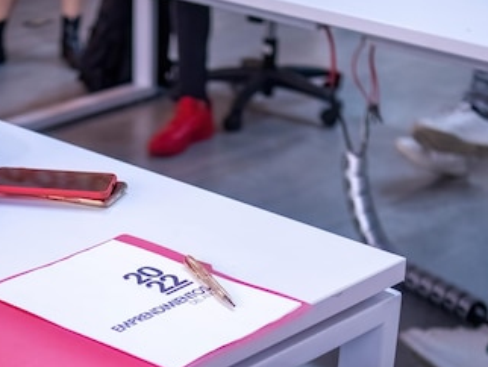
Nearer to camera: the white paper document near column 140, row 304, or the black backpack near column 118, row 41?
the white paper document
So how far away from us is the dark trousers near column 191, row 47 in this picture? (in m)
roughly 4.51 m
